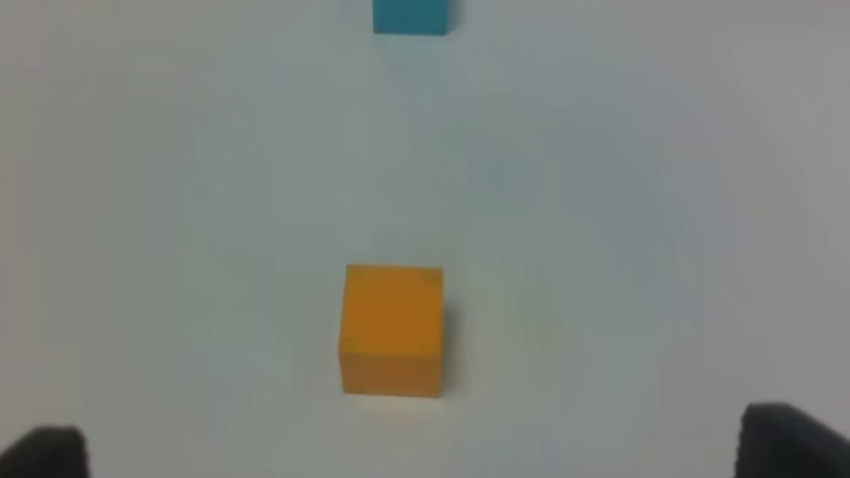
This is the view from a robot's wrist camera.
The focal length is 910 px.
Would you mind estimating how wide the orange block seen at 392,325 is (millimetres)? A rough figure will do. Around 39 millimeters across.
